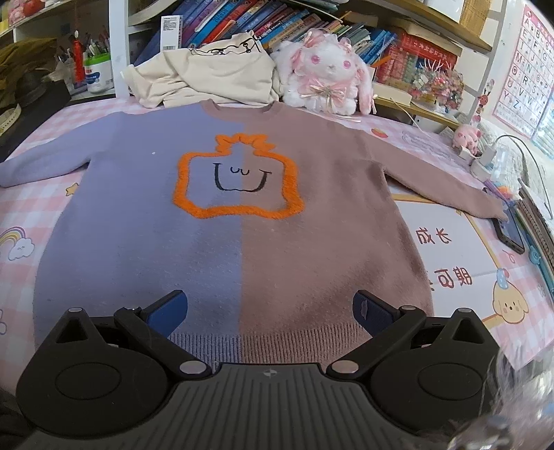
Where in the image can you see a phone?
(509,228)

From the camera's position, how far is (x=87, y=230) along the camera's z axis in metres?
0.210

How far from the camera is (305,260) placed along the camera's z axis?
219mm

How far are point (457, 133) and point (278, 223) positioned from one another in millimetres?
609

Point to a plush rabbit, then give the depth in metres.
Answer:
(325,76), 0.431 metres

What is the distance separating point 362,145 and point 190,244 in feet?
1.048

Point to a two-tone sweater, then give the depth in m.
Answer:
(242, 215), 0.239 m

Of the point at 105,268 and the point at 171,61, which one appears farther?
the point at 171,61

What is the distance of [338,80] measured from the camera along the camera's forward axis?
434 millimetres

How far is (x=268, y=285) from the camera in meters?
0.196

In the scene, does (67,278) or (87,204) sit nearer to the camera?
(67,278)

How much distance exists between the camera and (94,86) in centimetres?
48.2

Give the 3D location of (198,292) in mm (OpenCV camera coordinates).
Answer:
(-50, 45, 180)

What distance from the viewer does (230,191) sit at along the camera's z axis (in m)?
0.271

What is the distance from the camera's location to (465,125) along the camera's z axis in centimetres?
50.9

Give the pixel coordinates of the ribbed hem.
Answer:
[249,341]

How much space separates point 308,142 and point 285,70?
20.4 cm

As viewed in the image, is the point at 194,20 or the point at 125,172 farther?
the point at 194,20

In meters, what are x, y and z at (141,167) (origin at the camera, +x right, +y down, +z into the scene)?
(-0.154, -0.077, 0.282)

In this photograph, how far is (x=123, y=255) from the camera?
197mm

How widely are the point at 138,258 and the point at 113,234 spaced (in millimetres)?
42

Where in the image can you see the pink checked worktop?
[21,208]

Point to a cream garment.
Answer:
(208, 80)
